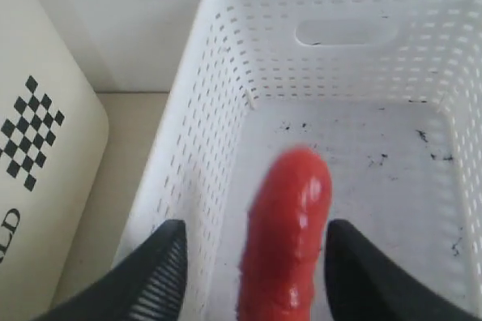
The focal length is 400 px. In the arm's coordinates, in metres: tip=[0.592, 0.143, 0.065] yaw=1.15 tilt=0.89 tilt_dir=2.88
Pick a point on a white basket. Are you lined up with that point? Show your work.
White basket: at (398, 92)
Going straight down, the gripper lands at: (288, 296)
Error right in the image ~ 0.071 m
Error up in the image ~ 0.116 m
Image right, in the arm's axes = (cos(yaw), sin(yaw)) = (cos(1.15), sin(1.15)) = (0.408, 0.913)
Image up, in the arm's axes = (-sin(yaw), cos(yaw)) = (-0.913, 0.408)
Move = error right * image right + error up * image up = 0.071 * (0.408, 0.913) + 0.116 * (-0.913, 0.408) = (-0.077, 0.112) m
New position = tip + move = (0.592, 0.143) + (-0.077, 0.112) = (0.515, 0.255) m
Distance to move = sqrt((-0.077)**2 + 0.112**2) = 0.136 m
Lined up (within 0.02 m)? 0.136 >= 0.02, so no
